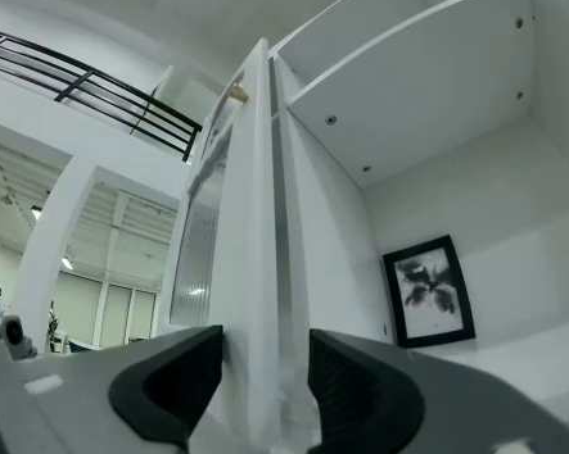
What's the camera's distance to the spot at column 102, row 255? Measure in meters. 2.704 meters
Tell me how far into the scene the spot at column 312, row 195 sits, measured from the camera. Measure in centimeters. 19.0 centimeters
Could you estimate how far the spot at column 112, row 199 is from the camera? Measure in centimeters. 157.6 centimeters
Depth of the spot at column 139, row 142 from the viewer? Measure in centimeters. 135.8 centimeters
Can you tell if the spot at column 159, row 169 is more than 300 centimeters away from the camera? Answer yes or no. no
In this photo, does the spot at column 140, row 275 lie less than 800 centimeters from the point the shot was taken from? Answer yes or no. yes
